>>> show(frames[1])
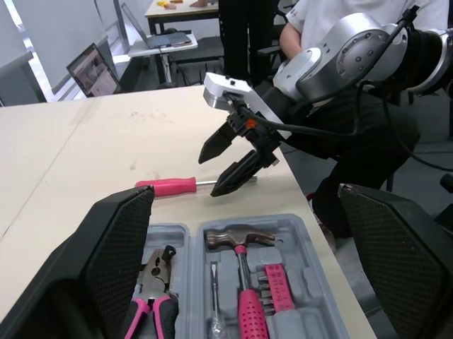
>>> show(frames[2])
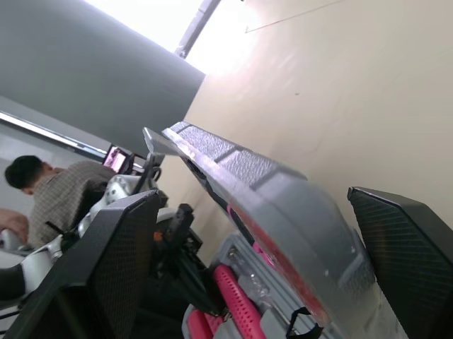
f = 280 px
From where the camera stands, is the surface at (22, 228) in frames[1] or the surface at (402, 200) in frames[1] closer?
The surface at (402, 200) in frames[1]

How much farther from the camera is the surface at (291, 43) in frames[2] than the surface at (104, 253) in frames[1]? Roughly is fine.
323mm

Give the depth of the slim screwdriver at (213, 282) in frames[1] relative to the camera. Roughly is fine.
267mm

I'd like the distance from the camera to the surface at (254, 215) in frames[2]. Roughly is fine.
75mm

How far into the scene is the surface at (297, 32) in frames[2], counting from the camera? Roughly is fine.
384mm

